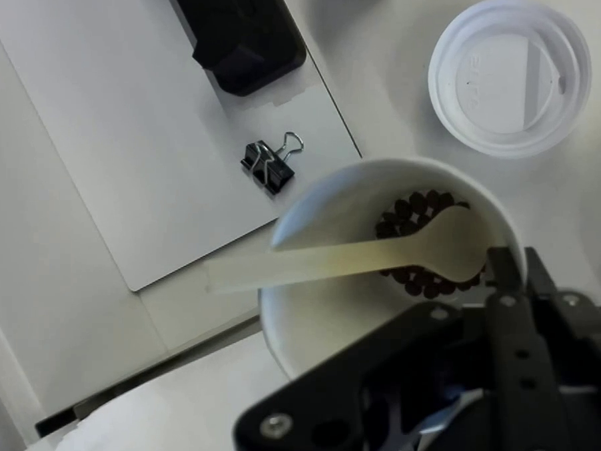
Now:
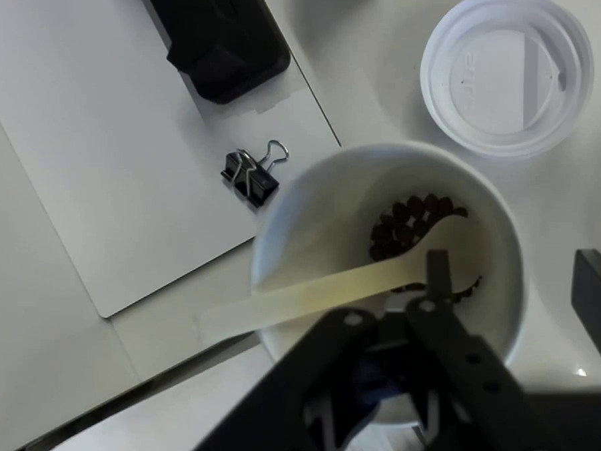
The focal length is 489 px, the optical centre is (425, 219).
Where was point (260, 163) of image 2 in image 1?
[277, 153]
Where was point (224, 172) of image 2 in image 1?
[243, 160]
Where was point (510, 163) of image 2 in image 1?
[510, 160]
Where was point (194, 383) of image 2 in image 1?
[221, 356]
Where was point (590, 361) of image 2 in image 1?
hidden
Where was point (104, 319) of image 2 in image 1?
[133, 292]
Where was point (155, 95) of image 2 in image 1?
[179, 86]
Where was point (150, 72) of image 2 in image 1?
[174, 63]
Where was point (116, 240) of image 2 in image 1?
[143, 220]
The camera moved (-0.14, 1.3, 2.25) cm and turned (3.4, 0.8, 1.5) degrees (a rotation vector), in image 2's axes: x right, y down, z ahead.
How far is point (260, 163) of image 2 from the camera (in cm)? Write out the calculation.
Match in image 1: (277, 153)
Lens distortion: small
Corrected for the turn = (277, 153) rotated by (-3.4, -0.8, -1.5) degrees = (269, 186)
Shift in y = 186 - 163 = 23 px
Pixels from centre = 186 - 219 = -33 px
Depth = (focal length · move down - pixels from centre · move ahead) / shift = (489 · 1.3 - (-33) · 2.25) / 23 = (635.7 - (-74.25)) / 23 = 709.95 / 23 = 30.9 cm
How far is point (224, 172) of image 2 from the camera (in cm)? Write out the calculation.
Match in image 1: (243, 160)
Lens distortion: small
Corrected for the turn = (243, 160) rotated by (-3.4, -0.8, -1.5) degrees = (235, 194)
Shift in y = 194 - 172 = 22 px
Pixels from centre = 194 - 219 = -25 px
Depth = (focal length · move down - pixels from centre · move ahead) / shift = (489 · 1.3 - (-25) · 2.25) / 22 = (635.7 - (-56.25)) / 22 = 691.95 / 22 = 31.5 cm
